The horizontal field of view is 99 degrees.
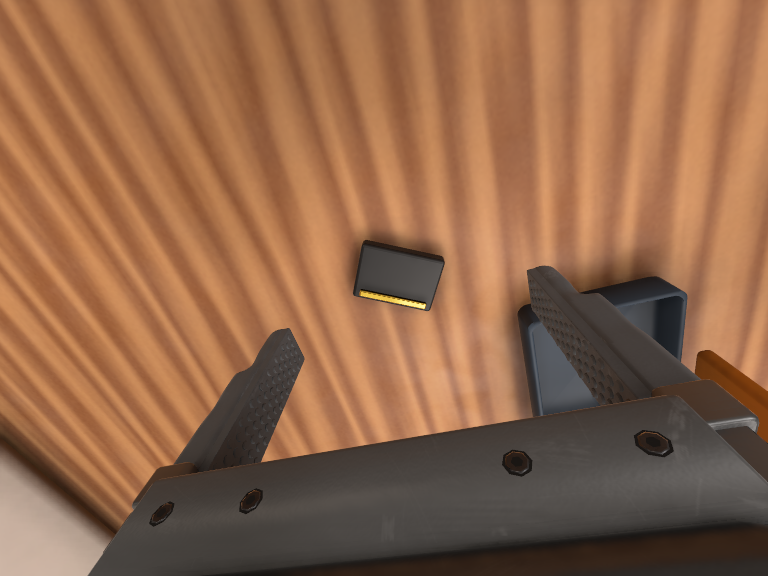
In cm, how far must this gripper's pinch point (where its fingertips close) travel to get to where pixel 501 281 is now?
7.7

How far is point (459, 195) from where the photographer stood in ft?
0.578

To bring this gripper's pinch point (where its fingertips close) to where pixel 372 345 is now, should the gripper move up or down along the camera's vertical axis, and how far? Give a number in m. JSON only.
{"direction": "down", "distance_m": 0.025}

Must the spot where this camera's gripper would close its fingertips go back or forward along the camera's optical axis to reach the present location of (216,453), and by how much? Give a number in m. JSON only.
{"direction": "back", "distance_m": 0.056}

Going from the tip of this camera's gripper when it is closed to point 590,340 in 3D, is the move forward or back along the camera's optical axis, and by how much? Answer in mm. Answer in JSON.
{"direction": "back", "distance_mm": 61}

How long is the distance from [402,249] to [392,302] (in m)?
0.032

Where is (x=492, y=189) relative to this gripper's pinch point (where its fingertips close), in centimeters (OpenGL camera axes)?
(4.7, 6.6, -2.1)

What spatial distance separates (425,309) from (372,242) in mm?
51

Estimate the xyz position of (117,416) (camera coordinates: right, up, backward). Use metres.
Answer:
(-0.216, -0.104, -0.267)

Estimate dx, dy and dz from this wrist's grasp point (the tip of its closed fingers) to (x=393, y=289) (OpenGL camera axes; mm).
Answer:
(-5, 13, -38)

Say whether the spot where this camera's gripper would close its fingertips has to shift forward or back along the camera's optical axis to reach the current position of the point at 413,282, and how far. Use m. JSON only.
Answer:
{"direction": "forward", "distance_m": 0.036}

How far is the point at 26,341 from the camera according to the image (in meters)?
0.236

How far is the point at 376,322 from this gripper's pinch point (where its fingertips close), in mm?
63

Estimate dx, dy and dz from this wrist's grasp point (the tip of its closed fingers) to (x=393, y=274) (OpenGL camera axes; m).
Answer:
(-0.005, 0.022, -0.034)

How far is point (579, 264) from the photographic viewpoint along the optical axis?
190mm

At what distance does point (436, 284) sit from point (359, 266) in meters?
0.045

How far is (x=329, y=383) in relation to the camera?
24.0 centimetres

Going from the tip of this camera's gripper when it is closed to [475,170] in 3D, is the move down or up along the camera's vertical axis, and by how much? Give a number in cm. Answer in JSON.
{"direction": "up", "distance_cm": 7.5}

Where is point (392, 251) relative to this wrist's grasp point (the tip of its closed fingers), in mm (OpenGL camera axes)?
(-6, 34, -29)

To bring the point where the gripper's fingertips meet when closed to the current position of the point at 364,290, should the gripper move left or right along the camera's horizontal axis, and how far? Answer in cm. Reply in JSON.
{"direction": "left", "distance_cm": 2.2}
